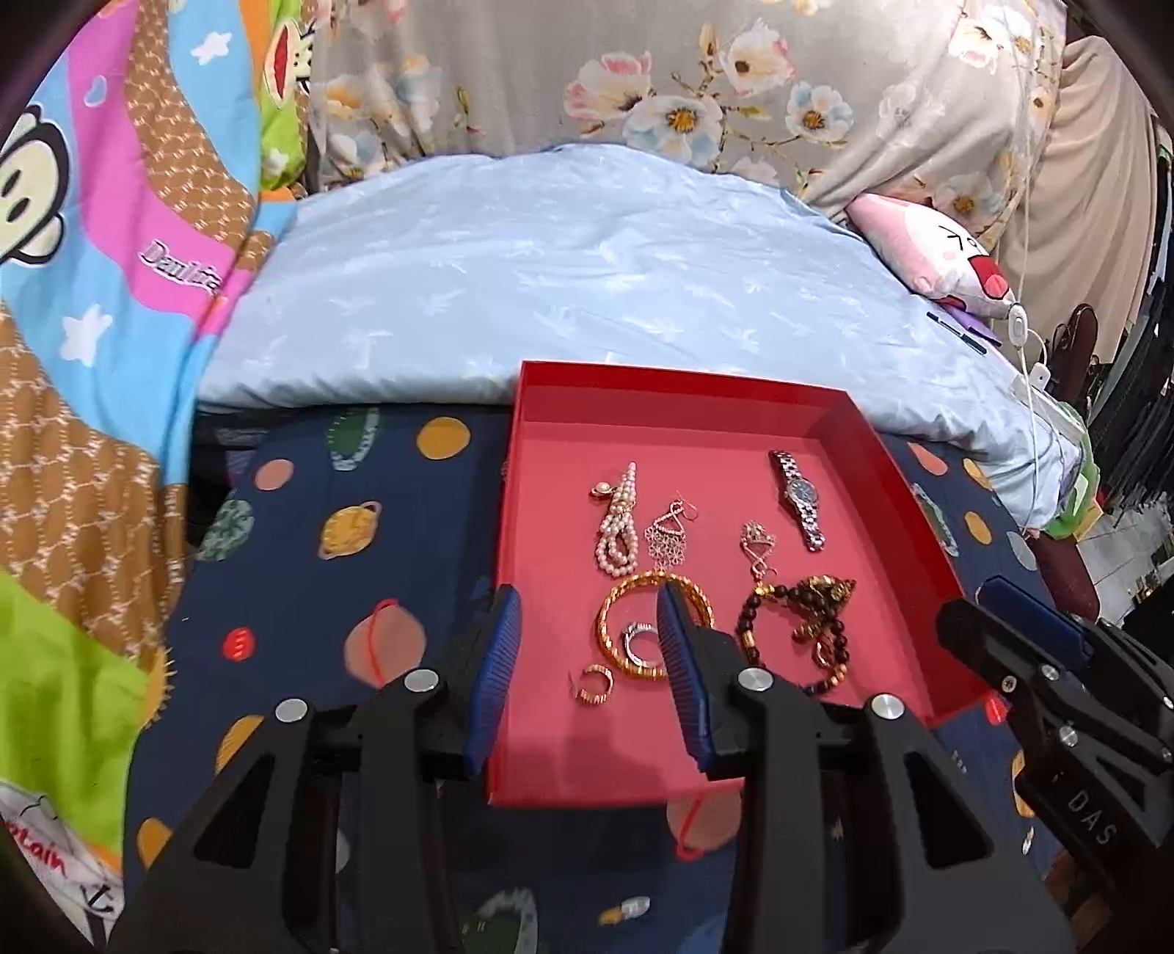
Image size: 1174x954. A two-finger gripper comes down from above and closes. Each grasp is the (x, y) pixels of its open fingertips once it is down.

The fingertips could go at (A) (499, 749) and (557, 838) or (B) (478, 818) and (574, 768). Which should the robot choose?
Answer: A

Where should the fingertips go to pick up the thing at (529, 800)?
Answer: [[607, 836], [611, 770]]

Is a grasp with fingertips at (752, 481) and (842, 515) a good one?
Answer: Yes

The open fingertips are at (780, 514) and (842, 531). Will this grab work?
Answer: No

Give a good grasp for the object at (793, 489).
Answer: [[767, 495], [824, 503]]

